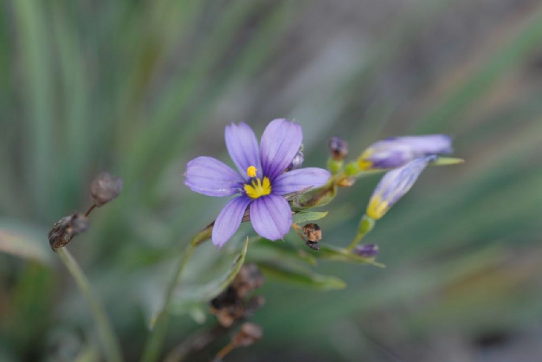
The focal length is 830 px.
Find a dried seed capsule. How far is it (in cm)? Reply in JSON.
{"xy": [67, 230], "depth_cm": 11.7}
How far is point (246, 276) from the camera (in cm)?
13.8
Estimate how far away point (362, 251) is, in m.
0.132
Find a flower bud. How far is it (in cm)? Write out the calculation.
Position in the image: (403, 150)
Endpoints: (357, 160), (451, 141)
Apparent span = √((451 - 357)² + (160 - 141)²) = 96 px
Real span ≈ 1.5 cm
Depth = focal length · real span / apparent span = 830 · 1.5 / 96 = 13.0 cm
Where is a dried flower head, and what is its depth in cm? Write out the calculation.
Position in the image: (237, 296)
Endpoints: (219, 323), (258, 270)
Apparent span = √((258 - 219)² + (323 - 270)²) = 66 px
Real span ≈ 1.1 cm
Depth = focal length · real span / apparent span = 830 · 1.1 / 66 = 13.8 cm
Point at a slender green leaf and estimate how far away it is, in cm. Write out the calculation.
Position in the image: (208, 288)
Endpoints: (172, 311), (247, 246)
Apparent span = √((247 - 172)² + (311 - 246)²) = 99 px
Real span ≈ 1.7 cm
Depth = focal length · real span / apparent span = 830 · 1.7 / 99 = 14.3 cm
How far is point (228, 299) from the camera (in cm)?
14.1
